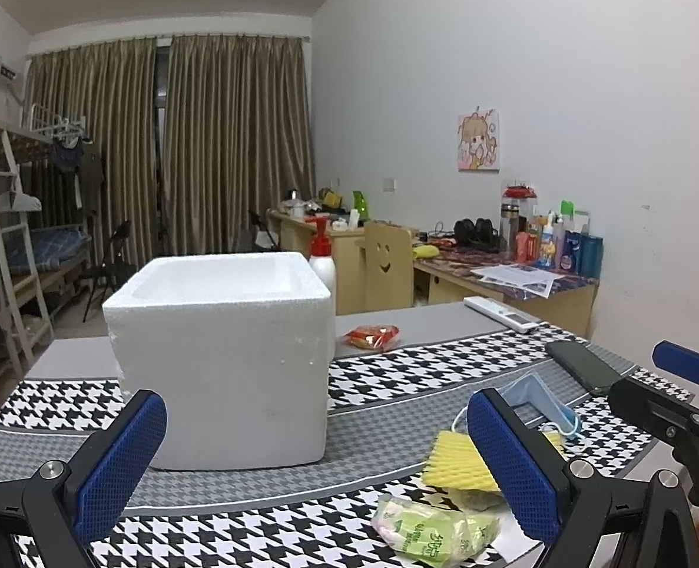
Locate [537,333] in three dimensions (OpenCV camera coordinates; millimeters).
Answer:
(359, 92, 621)

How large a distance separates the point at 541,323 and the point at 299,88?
3866mm

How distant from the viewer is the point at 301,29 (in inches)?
137.61

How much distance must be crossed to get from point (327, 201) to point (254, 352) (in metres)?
3.03

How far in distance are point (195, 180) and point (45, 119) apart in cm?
193.1

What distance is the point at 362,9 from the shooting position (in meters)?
2.44

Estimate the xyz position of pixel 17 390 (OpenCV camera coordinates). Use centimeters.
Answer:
(-44.2, 14.6, 31.8)

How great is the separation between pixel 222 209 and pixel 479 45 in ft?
9.85

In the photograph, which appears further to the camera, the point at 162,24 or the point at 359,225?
the point at 162,24

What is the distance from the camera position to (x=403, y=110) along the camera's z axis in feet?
7.22

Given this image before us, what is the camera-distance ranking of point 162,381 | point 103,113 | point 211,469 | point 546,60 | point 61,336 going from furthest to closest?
1. point 103,113
2. point 61,336
3. point 546,60
4. point 211,469
5. point 162,381

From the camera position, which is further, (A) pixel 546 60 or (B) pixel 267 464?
(A) pixel 546 60

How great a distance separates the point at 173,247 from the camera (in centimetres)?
349.6

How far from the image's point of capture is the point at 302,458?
0.971ft

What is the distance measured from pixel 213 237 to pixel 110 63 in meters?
2.36

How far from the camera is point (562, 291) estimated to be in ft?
3.06

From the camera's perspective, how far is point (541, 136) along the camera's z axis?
4.196 feet

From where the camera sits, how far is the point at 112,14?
2.48m

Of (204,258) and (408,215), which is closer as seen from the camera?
(204,258)

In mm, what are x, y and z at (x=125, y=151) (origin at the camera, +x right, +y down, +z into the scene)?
(-2289, -1397, 3060)

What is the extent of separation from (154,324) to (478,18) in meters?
1.98

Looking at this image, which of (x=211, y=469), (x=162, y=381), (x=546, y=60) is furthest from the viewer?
(x=546, y=60)

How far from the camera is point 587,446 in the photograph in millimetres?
304
